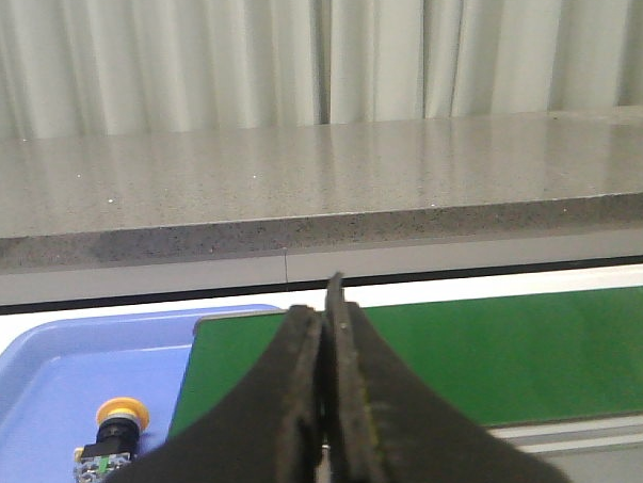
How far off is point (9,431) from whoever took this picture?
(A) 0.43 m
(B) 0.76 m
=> (A) 0.43 m
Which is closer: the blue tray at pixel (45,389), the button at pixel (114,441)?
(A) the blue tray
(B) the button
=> (B) the button
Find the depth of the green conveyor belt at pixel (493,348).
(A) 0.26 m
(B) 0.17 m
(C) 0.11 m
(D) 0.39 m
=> (D) 0.39 m
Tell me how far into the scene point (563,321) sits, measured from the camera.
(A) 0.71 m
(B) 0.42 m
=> (B) 0.42 m
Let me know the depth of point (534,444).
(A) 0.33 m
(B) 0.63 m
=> (A) 0.33 m
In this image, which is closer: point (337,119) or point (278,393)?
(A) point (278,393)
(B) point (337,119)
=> (A) point (278,393)
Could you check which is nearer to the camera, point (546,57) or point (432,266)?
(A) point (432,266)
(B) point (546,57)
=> (A) point (432,266)
